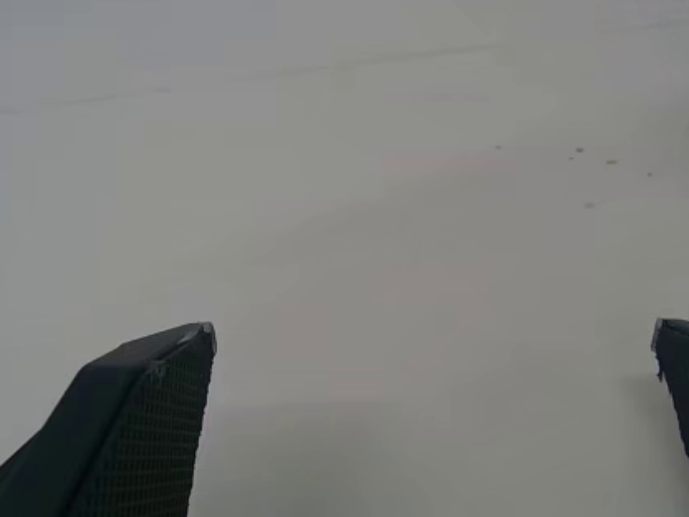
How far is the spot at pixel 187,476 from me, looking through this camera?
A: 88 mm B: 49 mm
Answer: A
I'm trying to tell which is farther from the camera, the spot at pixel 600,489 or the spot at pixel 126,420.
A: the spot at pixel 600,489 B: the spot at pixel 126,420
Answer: A
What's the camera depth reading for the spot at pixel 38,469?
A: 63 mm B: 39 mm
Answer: A
